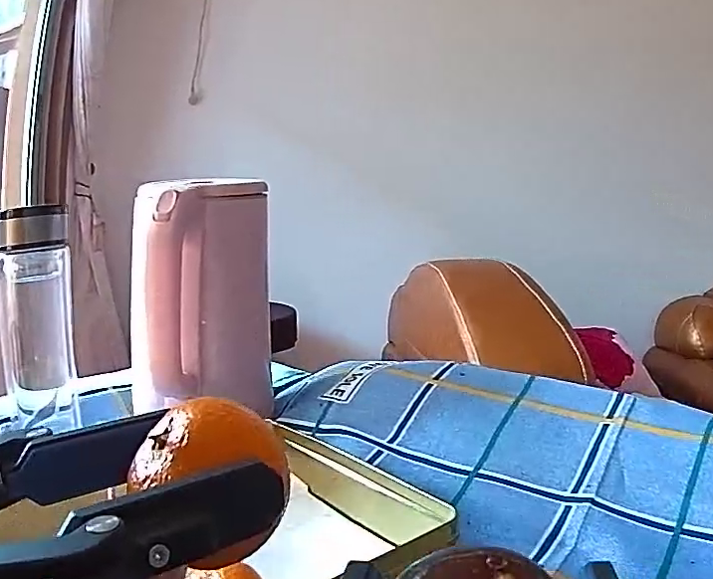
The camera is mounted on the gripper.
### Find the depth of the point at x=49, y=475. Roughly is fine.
The range from the camera to the point at x=49, y=475 is 152 millimetres.

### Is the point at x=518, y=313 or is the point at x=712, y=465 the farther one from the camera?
Between the point at x=712, y=465 and the point at x=518, y=313, the one that lies farther from the camera is the point at x=518, y=313.

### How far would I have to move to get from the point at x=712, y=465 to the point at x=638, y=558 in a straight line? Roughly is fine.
The distance from the point at x=712, y=465 to the point at x=638, y=558 is 98 millimetres.

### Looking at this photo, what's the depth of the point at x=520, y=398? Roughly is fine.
Measured from the camera, the point at x=520, y=398 is 476 millimetres away.

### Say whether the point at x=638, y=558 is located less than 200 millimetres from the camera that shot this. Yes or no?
No.

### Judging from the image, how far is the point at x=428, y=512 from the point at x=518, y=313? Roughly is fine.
The Euclidean distance from the point at x=428, y=512 to the point at x=518, y=313 measures 1145 millimetres.

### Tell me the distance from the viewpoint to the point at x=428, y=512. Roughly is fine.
The range from the camera to the point at x=428, y=512 is 317 millimetres.

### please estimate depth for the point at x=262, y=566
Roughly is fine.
The point at x=262, y=566 is at a depth of 321 millimetres.

